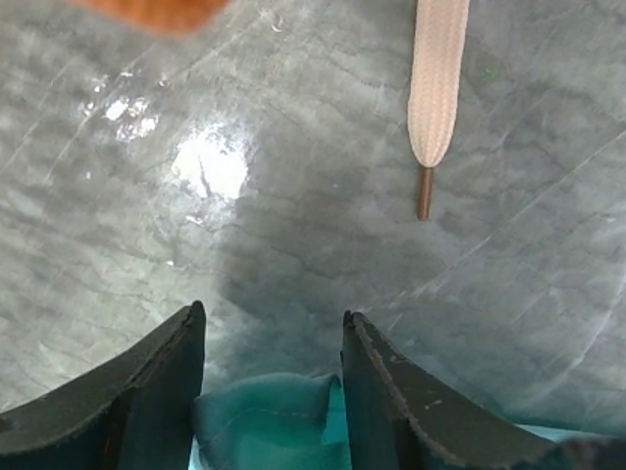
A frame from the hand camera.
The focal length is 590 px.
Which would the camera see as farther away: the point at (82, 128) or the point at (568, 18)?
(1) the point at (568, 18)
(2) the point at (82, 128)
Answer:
(2)
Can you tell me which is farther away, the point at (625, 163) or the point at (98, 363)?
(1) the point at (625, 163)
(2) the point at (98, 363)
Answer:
(2)
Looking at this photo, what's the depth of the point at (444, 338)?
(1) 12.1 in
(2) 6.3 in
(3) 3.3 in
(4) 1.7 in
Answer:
(2)
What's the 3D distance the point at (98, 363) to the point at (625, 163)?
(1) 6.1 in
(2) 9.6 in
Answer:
(1)
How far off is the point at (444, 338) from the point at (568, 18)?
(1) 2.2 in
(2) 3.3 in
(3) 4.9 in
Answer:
(2)
